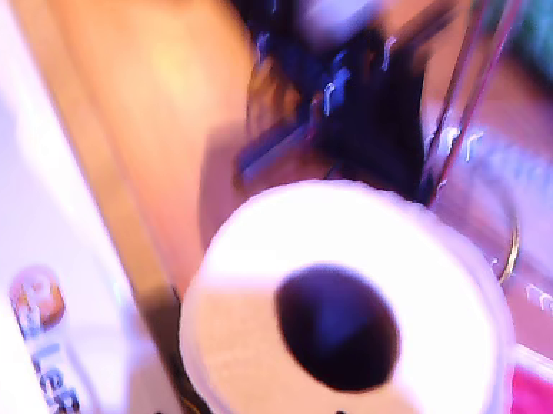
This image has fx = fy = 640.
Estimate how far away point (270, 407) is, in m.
0.198
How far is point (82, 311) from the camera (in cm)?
43.9
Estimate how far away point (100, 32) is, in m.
0.517
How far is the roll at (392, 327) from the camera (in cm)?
20.6
